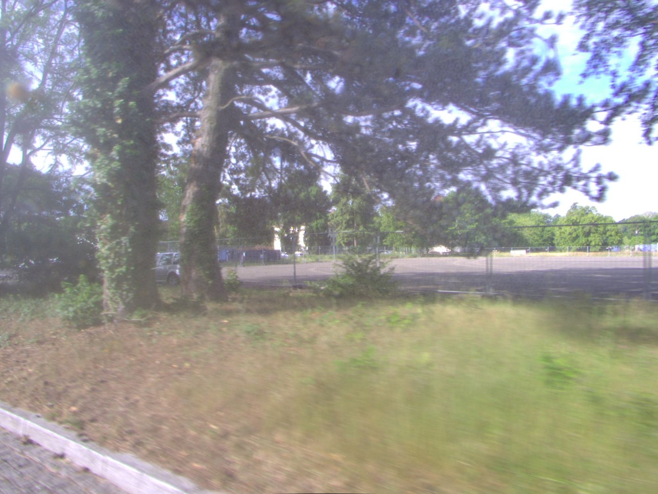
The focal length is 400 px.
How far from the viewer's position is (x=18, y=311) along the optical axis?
769cm

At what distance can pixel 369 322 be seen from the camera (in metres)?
6.20

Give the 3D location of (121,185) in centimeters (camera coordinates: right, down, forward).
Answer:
(-327, -93, 634)

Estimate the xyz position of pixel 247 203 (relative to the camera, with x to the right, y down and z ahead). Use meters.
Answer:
(-3.33, -1.69, 16.51)

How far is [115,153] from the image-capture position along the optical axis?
6.12 metres

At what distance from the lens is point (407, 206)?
10.4 m

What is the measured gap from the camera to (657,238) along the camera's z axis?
9.38 meters

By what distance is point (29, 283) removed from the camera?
14217mm

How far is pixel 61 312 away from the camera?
626 centimetres

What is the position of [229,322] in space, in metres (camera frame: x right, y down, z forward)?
(-1.54, 1.12, 6.17)

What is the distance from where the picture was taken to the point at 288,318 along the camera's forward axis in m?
6.69

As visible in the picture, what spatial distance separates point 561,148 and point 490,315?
3196 mm

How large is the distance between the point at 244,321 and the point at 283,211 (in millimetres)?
12734

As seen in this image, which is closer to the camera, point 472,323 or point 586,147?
point 472,323

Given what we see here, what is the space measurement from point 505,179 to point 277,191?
30.2 ft

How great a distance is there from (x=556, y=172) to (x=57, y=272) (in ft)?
47.7

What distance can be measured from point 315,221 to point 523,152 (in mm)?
9570

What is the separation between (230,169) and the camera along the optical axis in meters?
17.1

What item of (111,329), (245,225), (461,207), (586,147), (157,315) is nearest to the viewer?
(111,329)

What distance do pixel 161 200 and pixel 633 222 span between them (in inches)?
414

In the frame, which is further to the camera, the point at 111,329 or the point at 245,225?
the point at 245,225

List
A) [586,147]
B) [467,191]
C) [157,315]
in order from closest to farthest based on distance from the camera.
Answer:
[157,315], [586,147], [467,191]

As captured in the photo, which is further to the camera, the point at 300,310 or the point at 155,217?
the point at 300,310
